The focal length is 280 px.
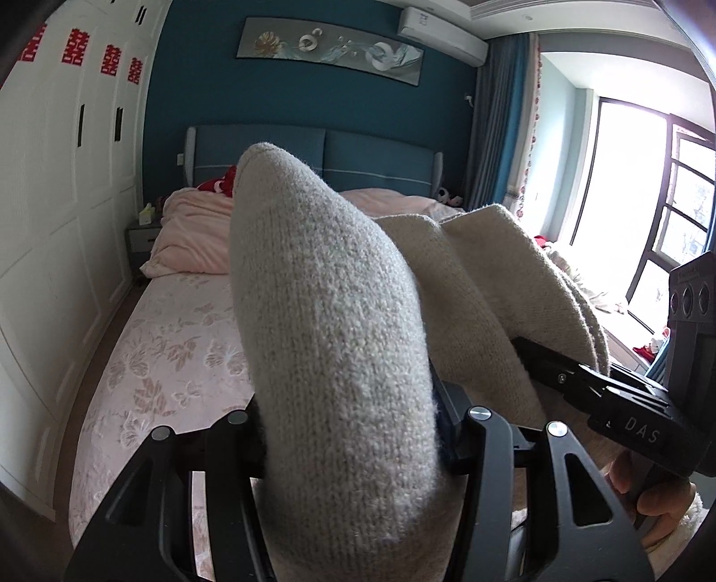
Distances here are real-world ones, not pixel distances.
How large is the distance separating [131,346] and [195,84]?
1901mm

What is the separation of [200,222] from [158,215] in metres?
0.97

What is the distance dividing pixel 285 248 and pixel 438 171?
7.555 feet

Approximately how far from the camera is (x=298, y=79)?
5.076ft

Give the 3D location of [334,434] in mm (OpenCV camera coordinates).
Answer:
(-6, 38, 65)

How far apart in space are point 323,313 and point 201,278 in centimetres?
99.6

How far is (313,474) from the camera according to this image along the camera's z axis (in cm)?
6.1

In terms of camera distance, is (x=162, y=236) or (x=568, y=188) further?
(x=568, y=188)

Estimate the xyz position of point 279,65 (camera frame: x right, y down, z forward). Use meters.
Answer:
(-0.573, -1.636, 1.453)

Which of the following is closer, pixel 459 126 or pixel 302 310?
pixel 302 310

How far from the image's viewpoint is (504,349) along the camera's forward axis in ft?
0.43

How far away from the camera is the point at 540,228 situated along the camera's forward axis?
211.1 centimetres

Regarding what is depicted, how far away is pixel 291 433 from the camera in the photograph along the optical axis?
67 mm

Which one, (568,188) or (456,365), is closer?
(456,365)

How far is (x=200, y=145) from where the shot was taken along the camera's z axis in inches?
57.46

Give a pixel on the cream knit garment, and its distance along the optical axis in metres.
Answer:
[331, 340], 0.076 metres

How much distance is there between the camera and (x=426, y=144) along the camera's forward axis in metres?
2.04

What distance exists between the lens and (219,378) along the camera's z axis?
0.53 meters
